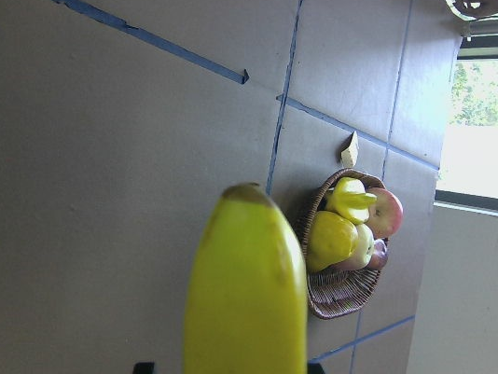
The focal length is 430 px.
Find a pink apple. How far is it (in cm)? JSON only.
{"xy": [384, 219], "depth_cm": 70.5}
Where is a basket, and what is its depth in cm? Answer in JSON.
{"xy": [337, 294], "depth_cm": 70.7}
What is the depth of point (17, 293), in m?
0.338
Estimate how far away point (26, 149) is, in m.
0.332
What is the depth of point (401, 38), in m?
0.874
